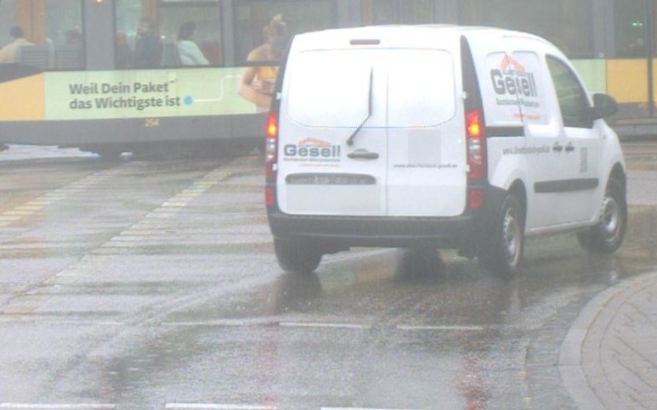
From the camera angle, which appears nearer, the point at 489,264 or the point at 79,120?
the point at 489,264

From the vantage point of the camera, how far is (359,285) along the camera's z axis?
790 inches

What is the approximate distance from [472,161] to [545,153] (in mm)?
954

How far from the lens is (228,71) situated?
130 feet

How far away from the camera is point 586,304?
19053 millimetres

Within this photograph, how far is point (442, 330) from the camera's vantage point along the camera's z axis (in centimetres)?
1716

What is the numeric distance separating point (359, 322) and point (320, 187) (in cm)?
96

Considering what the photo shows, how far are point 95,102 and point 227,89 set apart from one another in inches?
74.6

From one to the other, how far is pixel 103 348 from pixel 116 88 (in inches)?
924

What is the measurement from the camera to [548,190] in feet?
67.5

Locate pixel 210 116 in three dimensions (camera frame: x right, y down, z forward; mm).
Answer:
(-1606, -1197, 39587)

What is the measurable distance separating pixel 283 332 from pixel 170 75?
1905 centimetres

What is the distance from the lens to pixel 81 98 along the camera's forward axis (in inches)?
1528

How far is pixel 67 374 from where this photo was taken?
46.4 ft

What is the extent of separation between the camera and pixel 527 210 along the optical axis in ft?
67.4

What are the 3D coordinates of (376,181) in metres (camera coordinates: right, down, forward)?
(0.34, -0.16, 20.23)

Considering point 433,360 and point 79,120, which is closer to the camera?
point 433,360

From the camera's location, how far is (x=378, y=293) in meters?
19.4

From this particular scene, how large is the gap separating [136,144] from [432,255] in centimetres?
2024

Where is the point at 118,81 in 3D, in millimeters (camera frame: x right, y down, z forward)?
(-2819, -1657, 38975)
